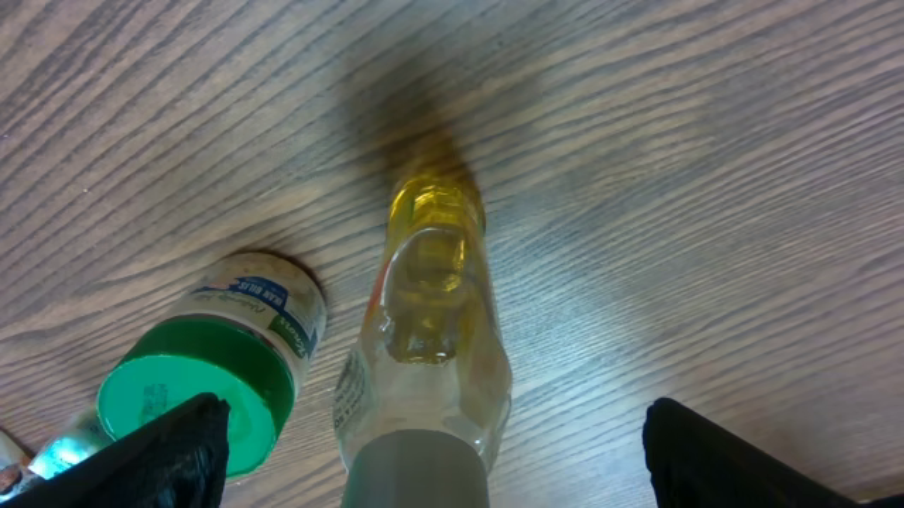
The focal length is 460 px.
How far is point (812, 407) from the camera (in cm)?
27.8
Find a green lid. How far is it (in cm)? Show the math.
Position in the image: (199, 354)
Opposite edges: (121, 363), (286, 417)
Span in pixels = √((286 − 121)² + (417 − 363)²) = 174 px
Real span ≈ 6.0 cm
Depth = focal length × real span / span in pixels = 460 × 6.0 / 174 = 15.9 cm
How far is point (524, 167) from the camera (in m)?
0.214
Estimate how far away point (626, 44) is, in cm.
19.1
